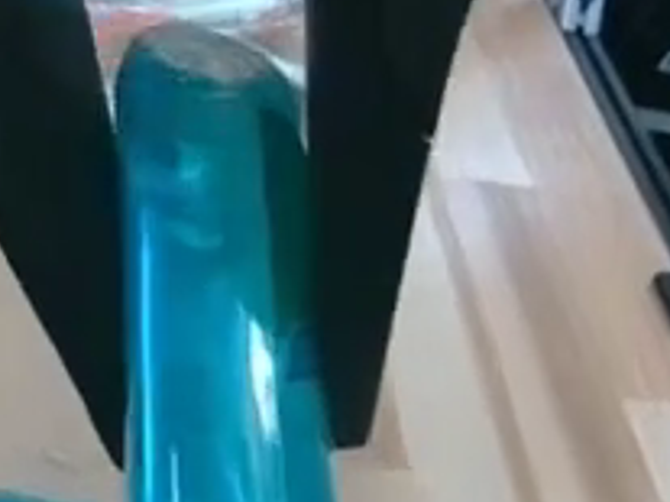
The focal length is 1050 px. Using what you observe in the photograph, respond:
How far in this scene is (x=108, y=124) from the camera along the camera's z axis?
4.37 inches

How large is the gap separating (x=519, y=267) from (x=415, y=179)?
305 millimetres

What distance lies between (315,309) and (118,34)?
0.996 ft

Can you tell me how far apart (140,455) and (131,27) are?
316 millimetres

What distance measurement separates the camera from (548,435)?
35.0cm

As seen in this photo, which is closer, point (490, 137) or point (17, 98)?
point (17, 98)

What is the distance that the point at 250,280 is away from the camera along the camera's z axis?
0.344 ft

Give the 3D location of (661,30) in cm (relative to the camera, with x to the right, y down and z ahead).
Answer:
(19.0, -12.8, 69.2)

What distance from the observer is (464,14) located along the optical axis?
0.326 ft

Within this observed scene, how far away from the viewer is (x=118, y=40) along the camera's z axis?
0.388m

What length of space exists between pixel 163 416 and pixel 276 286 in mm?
18

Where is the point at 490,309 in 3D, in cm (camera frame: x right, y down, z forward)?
(5.2, 2.1, 38.2)

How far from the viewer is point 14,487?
0.259 meters

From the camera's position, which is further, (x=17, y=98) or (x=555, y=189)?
(x=555, y=189)

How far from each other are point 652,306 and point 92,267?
1.127ft

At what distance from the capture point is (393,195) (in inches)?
4.15

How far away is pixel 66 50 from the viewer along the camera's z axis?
105 millimetres

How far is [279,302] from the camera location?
0.105 metres

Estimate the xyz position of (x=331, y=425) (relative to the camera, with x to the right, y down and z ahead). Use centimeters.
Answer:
(-0.1, 1.9, 11.4)

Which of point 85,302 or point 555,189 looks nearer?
point 85,302

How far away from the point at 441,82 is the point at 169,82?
3.1cm
